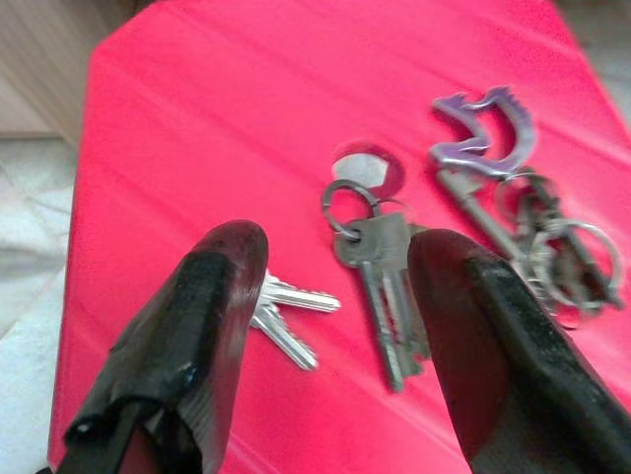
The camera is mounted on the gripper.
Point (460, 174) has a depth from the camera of 17.1 centimetres.
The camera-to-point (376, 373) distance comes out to 14.0 centimetres.
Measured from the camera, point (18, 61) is 51.0 centimetres away.
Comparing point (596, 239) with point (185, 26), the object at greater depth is point (185, 26).
